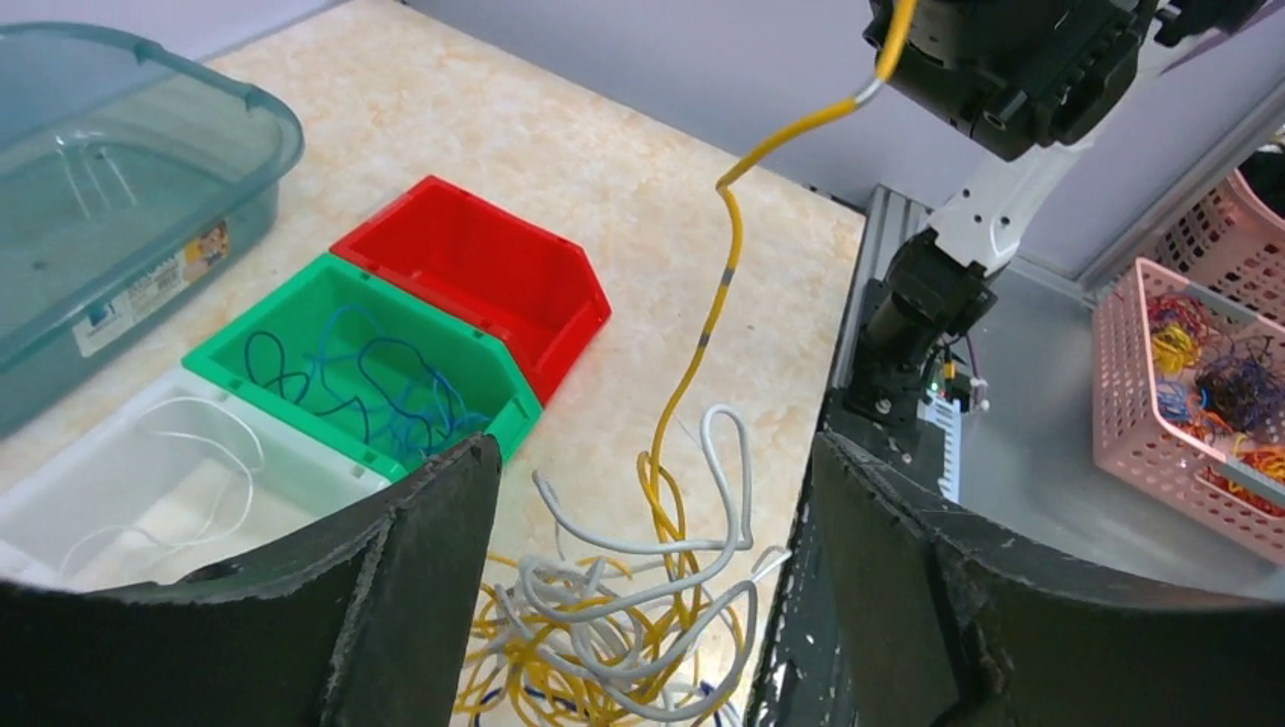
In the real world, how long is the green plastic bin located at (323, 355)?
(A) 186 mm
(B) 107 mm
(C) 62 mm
A
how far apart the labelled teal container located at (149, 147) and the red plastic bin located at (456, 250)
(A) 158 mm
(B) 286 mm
B
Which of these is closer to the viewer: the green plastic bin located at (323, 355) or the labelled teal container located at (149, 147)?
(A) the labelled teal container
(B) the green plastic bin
B
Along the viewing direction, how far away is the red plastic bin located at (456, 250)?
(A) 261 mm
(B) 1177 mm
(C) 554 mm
C
